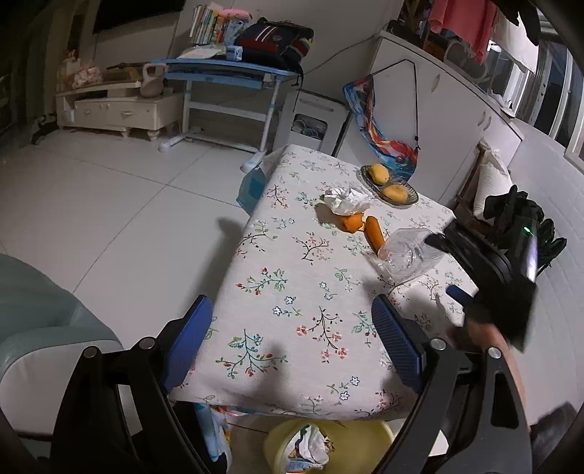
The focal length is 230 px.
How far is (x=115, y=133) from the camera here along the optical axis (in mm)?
1203

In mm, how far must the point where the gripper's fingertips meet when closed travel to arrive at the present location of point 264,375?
85

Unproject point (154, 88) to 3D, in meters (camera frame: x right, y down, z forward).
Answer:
(-0.866, -0.948, 1.005)

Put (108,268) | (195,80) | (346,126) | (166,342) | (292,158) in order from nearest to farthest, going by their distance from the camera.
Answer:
(166,342)
(292,158)
(108,268)
(195,80)
(346,126)

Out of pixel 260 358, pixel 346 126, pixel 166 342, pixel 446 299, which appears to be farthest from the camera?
pixel 346 126

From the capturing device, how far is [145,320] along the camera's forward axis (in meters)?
0.526

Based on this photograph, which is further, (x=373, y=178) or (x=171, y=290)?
(x=171, y=290)

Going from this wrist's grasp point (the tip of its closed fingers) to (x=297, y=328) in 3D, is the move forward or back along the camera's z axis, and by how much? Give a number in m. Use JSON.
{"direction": "forward", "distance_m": 0.067}

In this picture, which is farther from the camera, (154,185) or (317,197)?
(154,185)

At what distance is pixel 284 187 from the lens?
0.361m

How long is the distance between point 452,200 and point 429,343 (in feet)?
5.351

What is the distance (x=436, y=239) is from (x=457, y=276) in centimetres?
19.3

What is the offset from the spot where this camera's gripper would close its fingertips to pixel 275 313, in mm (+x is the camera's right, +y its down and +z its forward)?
(-14, 37, 72)

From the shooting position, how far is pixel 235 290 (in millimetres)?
208

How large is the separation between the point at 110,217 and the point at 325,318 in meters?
0.957

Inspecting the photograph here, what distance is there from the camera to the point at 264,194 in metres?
0.339

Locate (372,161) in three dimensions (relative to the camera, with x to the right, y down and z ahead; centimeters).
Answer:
(49.4, -45.4, 123.6)

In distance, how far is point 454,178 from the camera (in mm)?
1166

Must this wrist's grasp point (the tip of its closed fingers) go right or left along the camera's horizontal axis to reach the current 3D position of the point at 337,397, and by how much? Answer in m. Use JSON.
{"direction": "right", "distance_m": 0.041}

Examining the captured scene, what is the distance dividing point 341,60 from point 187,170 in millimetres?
1132

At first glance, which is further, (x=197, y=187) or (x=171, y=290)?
(x=197, y=187)

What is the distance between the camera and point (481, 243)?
0.153 m

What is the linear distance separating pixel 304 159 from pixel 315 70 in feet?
3.624

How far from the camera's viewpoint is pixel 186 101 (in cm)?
116.0

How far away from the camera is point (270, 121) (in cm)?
124.0

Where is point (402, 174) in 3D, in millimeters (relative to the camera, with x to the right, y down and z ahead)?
(665, -370, 1182)

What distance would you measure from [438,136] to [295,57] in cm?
91.6
